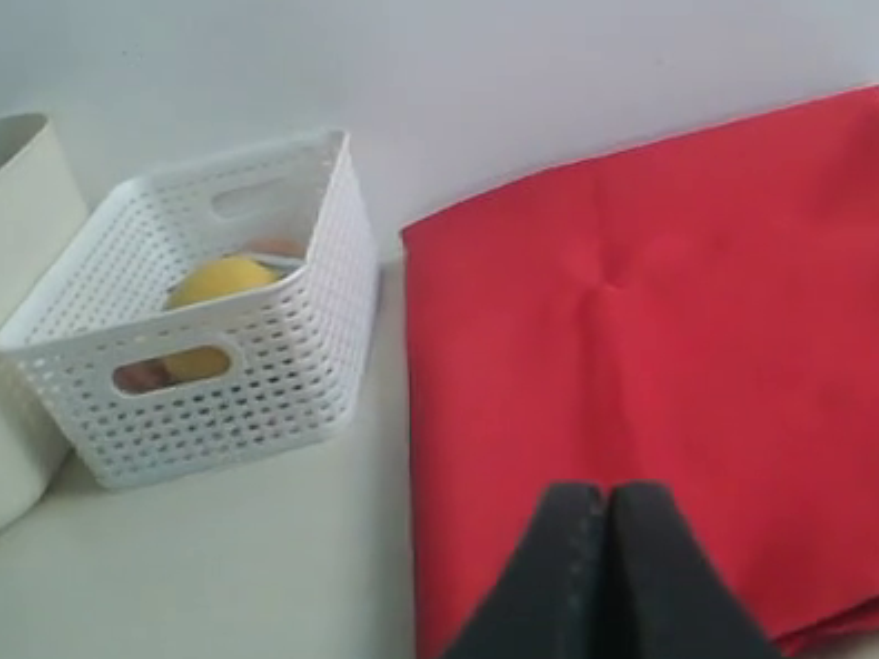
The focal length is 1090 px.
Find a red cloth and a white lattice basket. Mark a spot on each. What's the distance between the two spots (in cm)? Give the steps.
Red cloth: pixel (773, 317), depth: about 53.1 cm
White lattice basket: pixel (294, 335), depth: about 50.3 cm
Gap in the image plane: about 22.4 cm
Depth gap = 53.1 - 50.3 = 2.8 cm
Total distance = sqrt(gap in the image plane^2 + depth gap^2) = sqrt(22.4^2 + 2.8^2) = 22.6 cm
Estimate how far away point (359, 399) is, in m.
0.557
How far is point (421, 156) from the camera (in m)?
0.701
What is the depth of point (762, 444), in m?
0.443
